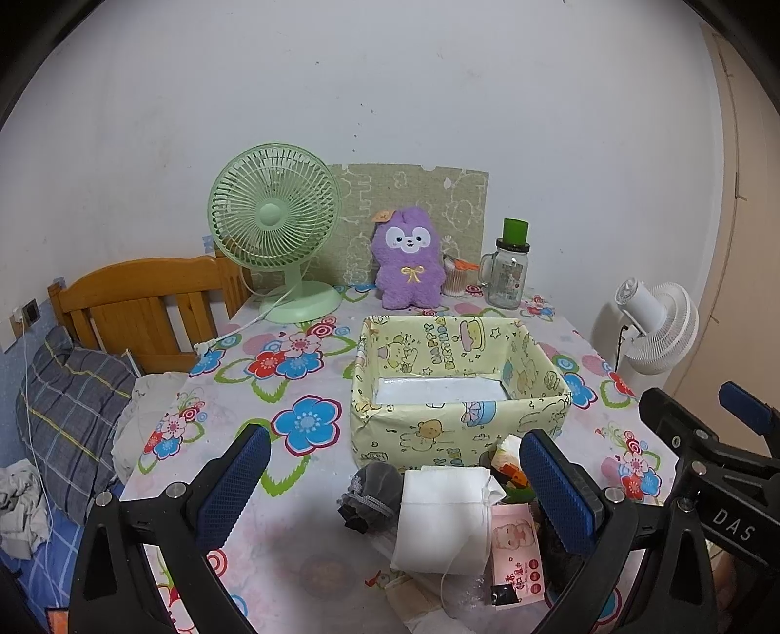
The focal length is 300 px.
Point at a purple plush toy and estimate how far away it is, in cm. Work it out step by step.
Pixel: (410, 263)
Edge pixels: (377, 263), (442, 254)
Apparent span = sqrt((442 - 377)^2 + (263 - 254)^2) = 66 px
True span ≈ 13.3 cm
Depth = focal length * true span / apparent span = 300 * 13.3 / 66 = 60.5 cm
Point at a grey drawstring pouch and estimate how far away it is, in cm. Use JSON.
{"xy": [368, 492], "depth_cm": 22.1}
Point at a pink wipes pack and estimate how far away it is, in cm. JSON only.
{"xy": [514, 548], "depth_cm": 17.6}
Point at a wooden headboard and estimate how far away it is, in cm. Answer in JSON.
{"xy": [141, 307], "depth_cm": 63.7}
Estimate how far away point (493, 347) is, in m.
0.367
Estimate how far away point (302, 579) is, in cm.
17.9
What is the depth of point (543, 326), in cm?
54.5
